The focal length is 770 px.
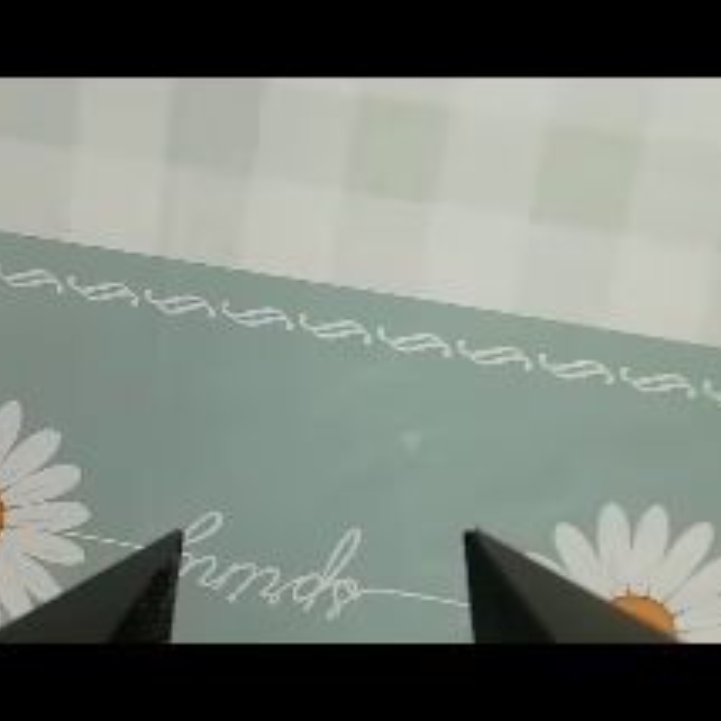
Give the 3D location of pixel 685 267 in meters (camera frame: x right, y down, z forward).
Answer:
(0.136, -0.038, 0.335)

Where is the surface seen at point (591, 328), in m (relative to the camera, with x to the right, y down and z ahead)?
(0.099, -0.013, 0.339)

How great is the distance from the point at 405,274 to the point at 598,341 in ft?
0.286

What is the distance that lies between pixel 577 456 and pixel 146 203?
0.720 feet

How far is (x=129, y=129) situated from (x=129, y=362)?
0.101m

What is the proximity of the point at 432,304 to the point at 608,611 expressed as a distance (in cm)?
20.8

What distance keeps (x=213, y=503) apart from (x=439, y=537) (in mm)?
104

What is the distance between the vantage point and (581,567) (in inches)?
13.70

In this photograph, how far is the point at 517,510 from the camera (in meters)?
0.346

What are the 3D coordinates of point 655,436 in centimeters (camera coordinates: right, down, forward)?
(12.8, 3.3, 34.2)

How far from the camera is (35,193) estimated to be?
0.340m

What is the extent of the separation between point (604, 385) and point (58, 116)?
0.264 m

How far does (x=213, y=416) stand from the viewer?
1.136 ft

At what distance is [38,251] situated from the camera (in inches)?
13.48

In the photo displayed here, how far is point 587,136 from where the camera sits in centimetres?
33.2

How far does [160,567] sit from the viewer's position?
16.9 centimetres

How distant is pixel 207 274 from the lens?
0.341m

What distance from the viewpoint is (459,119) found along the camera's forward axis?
33.2 cm
